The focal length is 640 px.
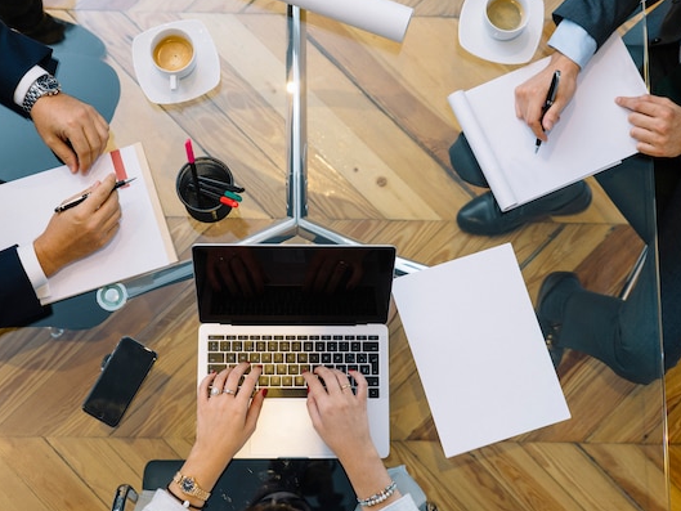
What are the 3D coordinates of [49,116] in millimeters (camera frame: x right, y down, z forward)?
(-547, -262, 1182)

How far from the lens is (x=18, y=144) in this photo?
4.00 feet

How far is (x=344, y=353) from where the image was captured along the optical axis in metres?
1.15

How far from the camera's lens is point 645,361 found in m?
1.23

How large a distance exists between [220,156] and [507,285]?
60cm

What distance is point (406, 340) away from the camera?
46.6 inches

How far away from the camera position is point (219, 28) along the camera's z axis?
1255 millimetres

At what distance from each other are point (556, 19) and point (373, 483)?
937mm

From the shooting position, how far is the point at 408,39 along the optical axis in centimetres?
129

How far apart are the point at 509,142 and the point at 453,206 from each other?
158mm

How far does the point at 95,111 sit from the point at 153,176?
176 mm

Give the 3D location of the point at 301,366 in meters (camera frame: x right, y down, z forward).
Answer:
(-0.07, 0.20, 1.14)

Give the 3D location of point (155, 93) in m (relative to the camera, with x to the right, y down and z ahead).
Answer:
(-0.36, -0.31, 1.22)

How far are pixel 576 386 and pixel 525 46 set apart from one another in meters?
0.66

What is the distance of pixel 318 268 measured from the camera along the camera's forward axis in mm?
1048

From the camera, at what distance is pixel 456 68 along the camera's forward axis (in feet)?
4.19

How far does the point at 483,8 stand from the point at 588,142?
13.0 inches

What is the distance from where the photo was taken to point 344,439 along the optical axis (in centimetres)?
109
